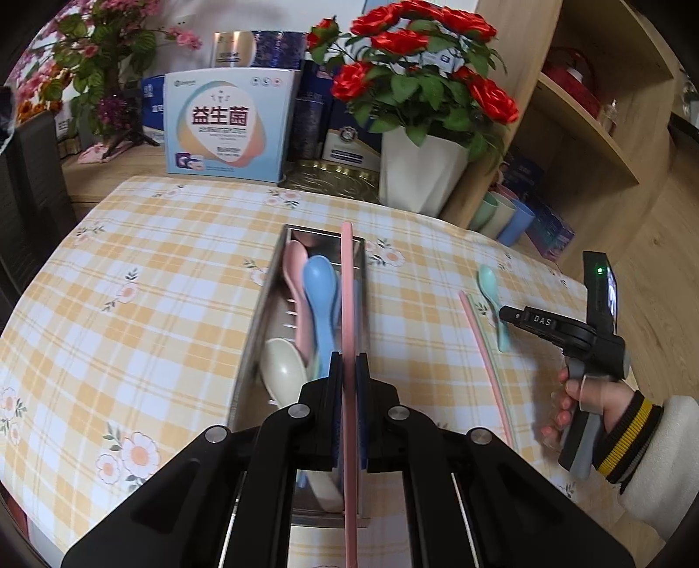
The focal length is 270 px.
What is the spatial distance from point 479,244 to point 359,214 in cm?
23.5

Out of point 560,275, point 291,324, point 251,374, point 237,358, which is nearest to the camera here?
point 251,374

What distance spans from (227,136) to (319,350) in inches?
17.77

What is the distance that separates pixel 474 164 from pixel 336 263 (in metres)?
0.313

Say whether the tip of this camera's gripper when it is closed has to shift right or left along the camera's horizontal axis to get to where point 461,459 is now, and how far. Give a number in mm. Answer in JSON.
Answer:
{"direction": "right", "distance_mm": 33}

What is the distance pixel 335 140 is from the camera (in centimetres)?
60.5

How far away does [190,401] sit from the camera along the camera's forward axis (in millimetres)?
181

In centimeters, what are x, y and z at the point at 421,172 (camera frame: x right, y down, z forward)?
(12.1, -19.4, 40.1)

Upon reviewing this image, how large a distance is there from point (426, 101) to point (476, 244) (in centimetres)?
27.6

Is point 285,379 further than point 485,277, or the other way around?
point 485,277

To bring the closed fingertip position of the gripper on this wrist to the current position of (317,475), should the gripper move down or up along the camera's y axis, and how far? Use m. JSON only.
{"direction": "down", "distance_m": 0.094}

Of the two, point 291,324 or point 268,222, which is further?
point 268,222

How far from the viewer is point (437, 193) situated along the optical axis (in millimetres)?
434

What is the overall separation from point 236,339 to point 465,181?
45.1 cm

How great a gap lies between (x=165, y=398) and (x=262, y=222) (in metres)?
0.268

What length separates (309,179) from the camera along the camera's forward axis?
54.4 centimetres

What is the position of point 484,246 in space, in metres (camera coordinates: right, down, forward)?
(0.260, -0.083, 0.461)

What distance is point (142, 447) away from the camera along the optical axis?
0.139 m

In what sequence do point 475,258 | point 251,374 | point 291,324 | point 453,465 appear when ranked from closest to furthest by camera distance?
point 453,465 → point 251,374 → point 291,324 → point 475,258

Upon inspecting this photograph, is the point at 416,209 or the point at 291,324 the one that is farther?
the point at 416,209

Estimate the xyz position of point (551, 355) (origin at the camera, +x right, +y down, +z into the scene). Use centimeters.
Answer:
(31.3, 9.9, 31.9)

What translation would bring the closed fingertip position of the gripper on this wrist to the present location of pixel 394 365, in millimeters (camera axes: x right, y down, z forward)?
(46, 39, 125)

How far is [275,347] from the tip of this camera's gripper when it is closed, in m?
0.105

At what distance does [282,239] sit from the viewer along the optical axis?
0.283m

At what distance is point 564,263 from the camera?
1.906 feet

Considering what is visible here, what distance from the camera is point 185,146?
16.85 inches

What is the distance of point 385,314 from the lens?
299mm
